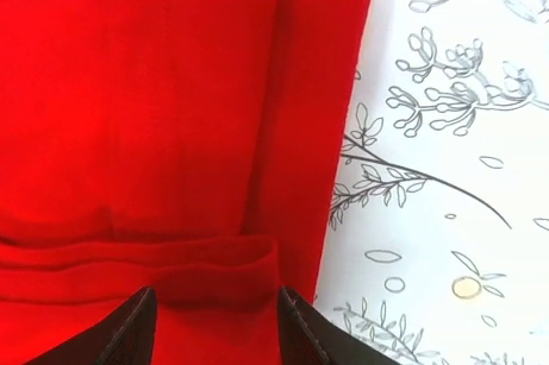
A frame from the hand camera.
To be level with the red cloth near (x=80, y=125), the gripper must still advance 1.9 inches.
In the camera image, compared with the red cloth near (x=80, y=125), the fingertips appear lower.
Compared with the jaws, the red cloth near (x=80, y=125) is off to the left.
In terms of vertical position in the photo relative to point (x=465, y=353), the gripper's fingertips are further up.
